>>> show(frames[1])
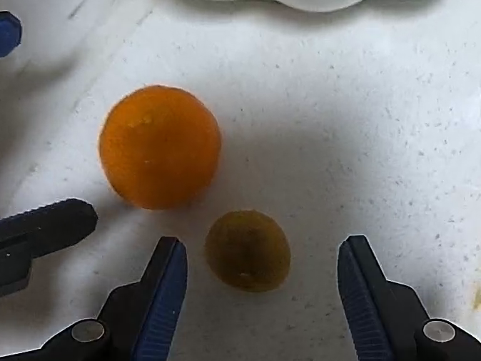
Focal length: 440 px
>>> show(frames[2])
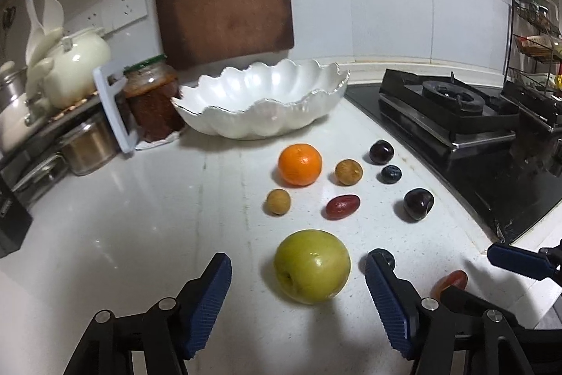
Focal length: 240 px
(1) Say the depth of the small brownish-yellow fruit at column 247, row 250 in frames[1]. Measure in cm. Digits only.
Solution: 13.2
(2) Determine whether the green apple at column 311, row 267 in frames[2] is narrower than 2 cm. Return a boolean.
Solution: false
